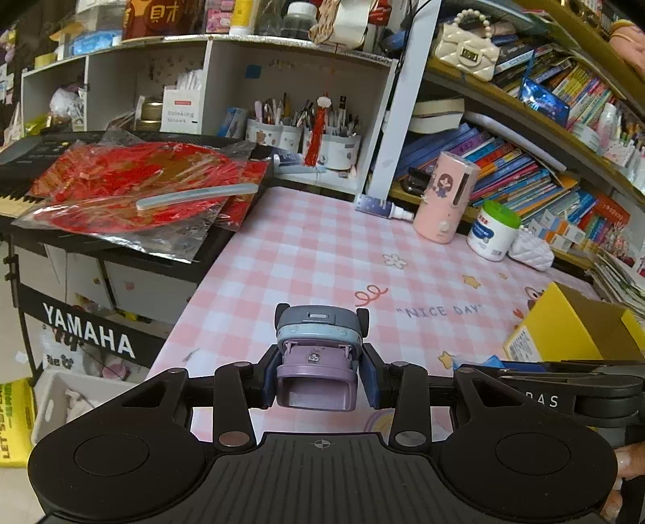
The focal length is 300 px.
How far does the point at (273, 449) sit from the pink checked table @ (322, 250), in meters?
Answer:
About 0.401 meters.
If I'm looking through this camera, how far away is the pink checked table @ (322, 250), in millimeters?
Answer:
About 450 millimeters.
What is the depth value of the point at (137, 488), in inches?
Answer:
About 1.5 inches.
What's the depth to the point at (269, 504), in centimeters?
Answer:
About 4.1 centimeters.
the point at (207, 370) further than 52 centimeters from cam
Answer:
No.
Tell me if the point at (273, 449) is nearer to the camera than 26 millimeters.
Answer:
No.
